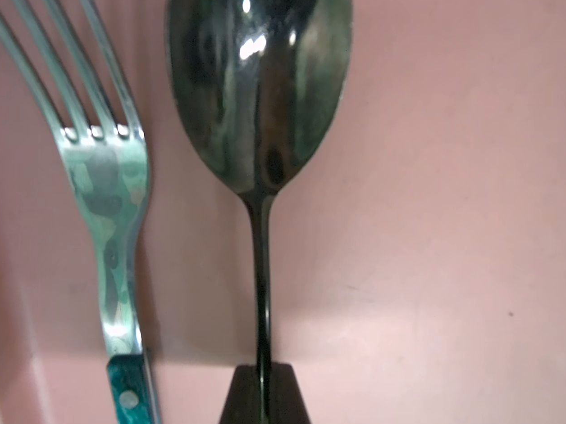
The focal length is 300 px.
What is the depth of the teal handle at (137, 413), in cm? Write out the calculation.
Actual span ≈ 1.2 cm
Opposite edges: (117, 418), (156, 410)
Span in the image = √((156 − 117)² + (418 − 410)²) = 40 px
Depth = focal length × actual span / span in the image = 300 × 1.2 / 40 = 9.0 cm
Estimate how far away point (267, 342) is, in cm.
9.2
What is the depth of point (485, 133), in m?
0.085
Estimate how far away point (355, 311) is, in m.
0.099
